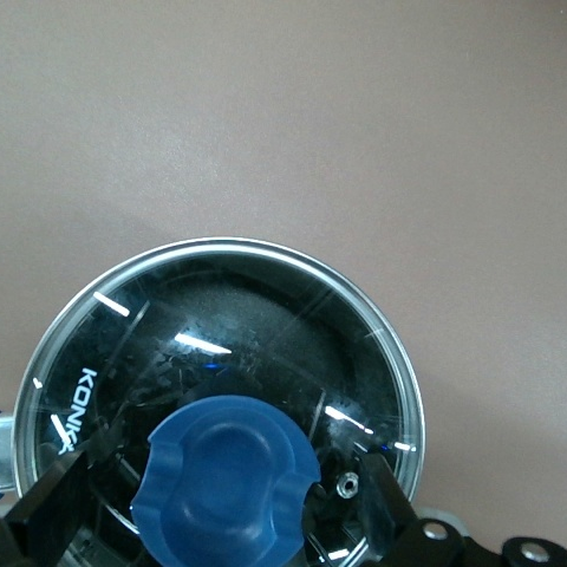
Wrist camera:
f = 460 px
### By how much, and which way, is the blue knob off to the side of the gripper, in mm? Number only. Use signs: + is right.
3

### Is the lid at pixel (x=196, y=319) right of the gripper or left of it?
left

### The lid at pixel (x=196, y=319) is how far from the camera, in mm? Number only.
197

